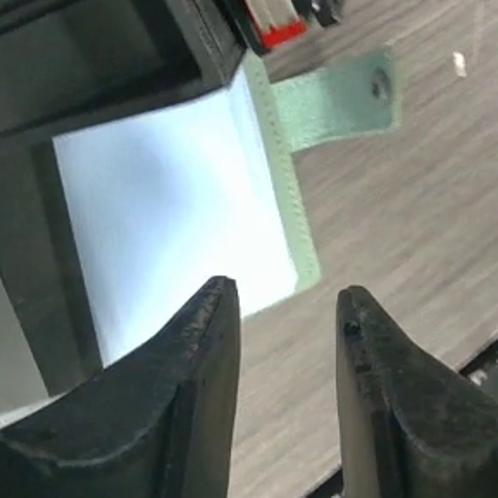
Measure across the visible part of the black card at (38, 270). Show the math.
True size ≈ 2.0 cm
Edge pixels: (3, 285), (78, 255)
Apparent size = √((78 − 3)² + (285 − 255)²) = 81 px
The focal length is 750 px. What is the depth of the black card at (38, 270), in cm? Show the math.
Depth = focal length × true size ÷ apparent size = 750 × 2.0 ÷ 81 = 18.5 cm
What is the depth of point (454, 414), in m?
0.081
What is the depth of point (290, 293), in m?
0.232
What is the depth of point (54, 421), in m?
0.079
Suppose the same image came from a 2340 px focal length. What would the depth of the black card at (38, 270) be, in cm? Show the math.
Depth = focal length × true size ÷ apparent size = 2340 × 2.0 ÷ 81 = 57.8 cm
